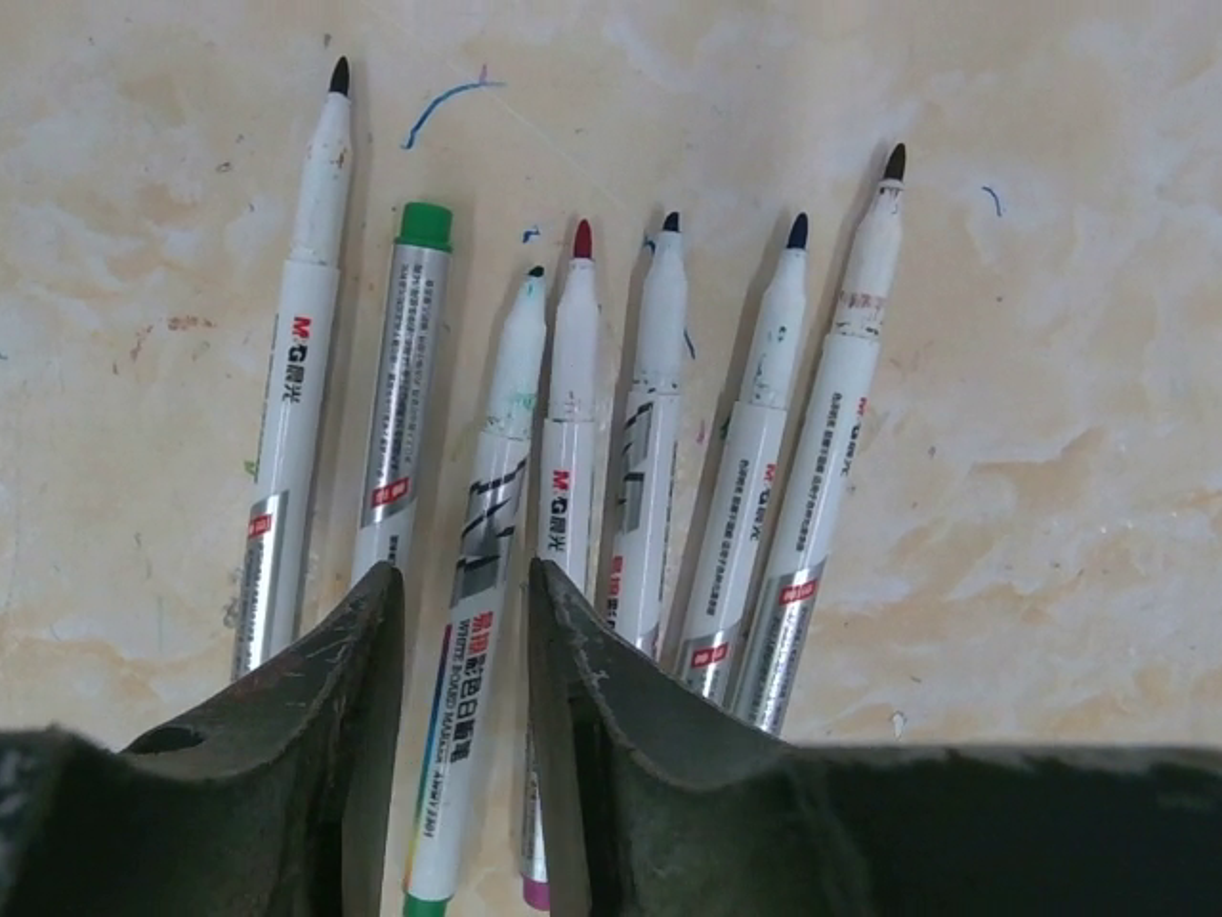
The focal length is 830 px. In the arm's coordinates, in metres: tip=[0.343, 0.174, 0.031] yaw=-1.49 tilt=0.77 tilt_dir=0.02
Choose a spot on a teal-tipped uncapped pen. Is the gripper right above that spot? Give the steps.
Teal-tipped uncapped pen: pixel (506, 459)
Where the gripper would land: (466, 567)
Error right in the picture ≈ 0.008 m
Error up in the picture ≈ 0.020 m
Picture right, in the arm's axes = (cos(yaw), sin(yaw)) = (cos(-1.49), sin(-1.49)) = (0.081, -0.997)
Picture up, in the arm's axes = (-sin(yaw), cos(yaw)) = (0.997, 0.081)
Move = error right * picture right + error up * picture up = 0.008 * (0.081, -0.997) + 0.020 * (0.997, 0.081) = (0.021, -0.006) m
Goal = tip + move = (0.343, 0.174) + (0.021, -0.006) = (0.364, 0.168) m
Length of the move = sqrt(0.021^2 + (-0.006)^2) = 0.022 m
Lined up (within 0.02 m)? 0.022 >= 0.02, so no
